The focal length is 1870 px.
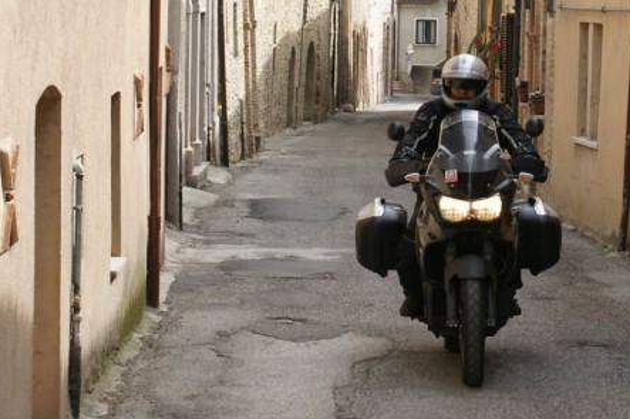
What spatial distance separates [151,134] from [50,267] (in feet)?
14.3

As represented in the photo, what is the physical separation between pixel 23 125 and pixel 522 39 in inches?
775

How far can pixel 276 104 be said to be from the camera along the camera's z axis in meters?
37.7

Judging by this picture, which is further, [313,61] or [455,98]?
[313,61]

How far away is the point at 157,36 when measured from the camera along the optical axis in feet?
43.7

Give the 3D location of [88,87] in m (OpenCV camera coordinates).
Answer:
(-1.20, -0.66, 10.10)

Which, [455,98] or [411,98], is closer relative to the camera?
[455,98]

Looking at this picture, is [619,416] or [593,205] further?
[593,205]

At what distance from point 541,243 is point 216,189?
40.8ft

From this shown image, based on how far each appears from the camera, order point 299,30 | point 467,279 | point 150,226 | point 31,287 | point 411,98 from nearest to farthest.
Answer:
point 31,287 → point 467,279 → point 150,226 → point 299,30 → point 411,98

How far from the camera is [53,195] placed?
9091 mm

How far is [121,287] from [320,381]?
5.25 feet

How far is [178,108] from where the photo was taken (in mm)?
19388

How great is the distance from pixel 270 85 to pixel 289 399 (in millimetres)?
26155

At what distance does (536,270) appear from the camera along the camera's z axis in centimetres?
1155

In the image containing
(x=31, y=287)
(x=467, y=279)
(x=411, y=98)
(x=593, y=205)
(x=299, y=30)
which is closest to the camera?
(x=31, y=287)

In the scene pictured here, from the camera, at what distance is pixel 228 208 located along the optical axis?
69.4 ft

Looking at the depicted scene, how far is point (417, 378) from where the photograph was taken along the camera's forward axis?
10818 millimetres

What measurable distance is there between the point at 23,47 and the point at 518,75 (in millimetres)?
19725

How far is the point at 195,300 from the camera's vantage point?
45.4 feet

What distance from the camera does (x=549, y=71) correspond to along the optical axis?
23.2 meters

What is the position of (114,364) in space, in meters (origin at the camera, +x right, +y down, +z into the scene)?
(-1.17, 0.90, 11.14)

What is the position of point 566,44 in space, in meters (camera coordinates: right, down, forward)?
(3.00, -1.97, 22.19)
